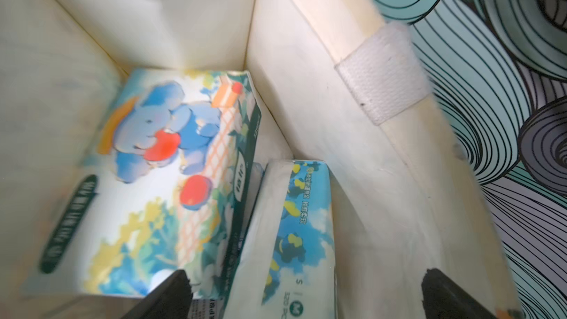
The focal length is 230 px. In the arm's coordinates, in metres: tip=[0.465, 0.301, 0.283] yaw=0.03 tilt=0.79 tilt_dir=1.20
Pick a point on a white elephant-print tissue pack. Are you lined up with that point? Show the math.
White elephant-print tissue pack: pixel (298, 250)
Going straight down, the gripper lands at: (282, 267)
Gap right in the picture ≈ 0.010 m
Gap up in the picture ≈ 0.007 m
Picture right, in the arm's axes = (cos(yaw), sin(yaw)) = (cos(0.03), sin(0.03)) = (1.000, 0.030)
Picture up, in the arm's axes = (-sin(yaw), cos(yaw)) = (-0.030, 1.000)
Move = gap right · picture right + gap up · picture up = 0.010 · (1.000, 0.030) + 0.007 · (-0.030, 1.000) = (0.010, 0.007) m
Target = tip + move = (0.465, 0.301) + (0.010, 0.007) = (0.475, 0.308) m
Length of the move = √(0.010² + 0.007²) = 0.012 m
Lined up (within 0.02 m)? 0.012 < 0.02, so yes
